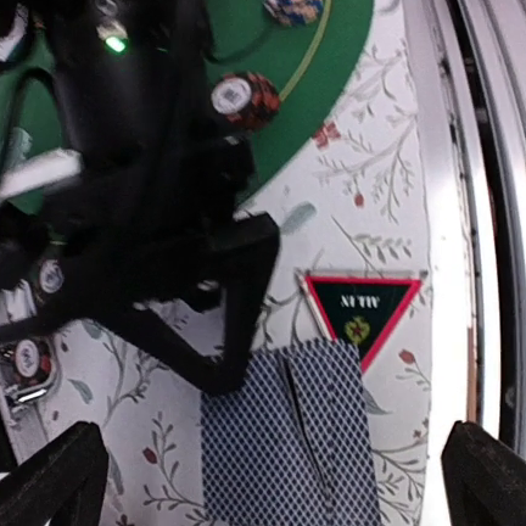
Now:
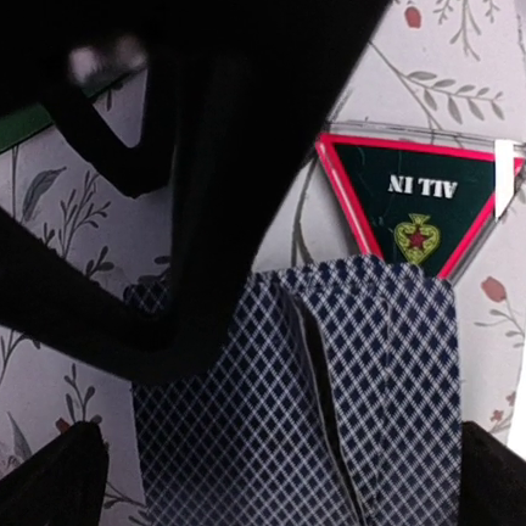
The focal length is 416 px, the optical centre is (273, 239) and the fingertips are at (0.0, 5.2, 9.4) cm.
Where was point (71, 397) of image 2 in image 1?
[155, 432]
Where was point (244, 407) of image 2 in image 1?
[261, 419]
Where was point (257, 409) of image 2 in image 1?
[268, 420]
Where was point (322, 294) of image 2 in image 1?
[299, 357]
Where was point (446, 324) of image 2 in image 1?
[356, 368]
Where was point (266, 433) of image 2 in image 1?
[272, 433]
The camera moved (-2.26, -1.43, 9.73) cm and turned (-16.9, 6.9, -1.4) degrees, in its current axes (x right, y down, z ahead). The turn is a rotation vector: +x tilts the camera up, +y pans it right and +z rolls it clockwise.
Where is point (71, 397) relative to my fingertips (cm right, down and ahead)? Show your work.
Same point in image 1: (155, 432)
Lens distortion: too large to triangulate
Depth ≈ 13.3 cm
Right of the camera ≈ -7.4 cm
Down from the camera ≈ 5.8 cm
From the fingertips = (right, down, depth) − fingertips = (-7.4, 5.8, 13.3) − (0.0, 5.2, 9.4) = (-7.4, 0.6, 3.9) cm
Between the fingers? no
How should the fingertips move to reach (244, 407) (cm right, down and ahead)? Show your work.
Same point in image 1: (261, 419)
Lens distortion: too large to triangulate
Depth ≈ 9.4 cm
Right of the camera ≈ -0.7 cm
Down from the camera ≈ 4.0 cm
From the fingertips = (right, down, depth) − fingertips = (-0.7, 4.0, 9.4) − (0.0, 5.2, 9.4) = (-0.7, -1.2, 0.0) cm
Between the fingers? maybe
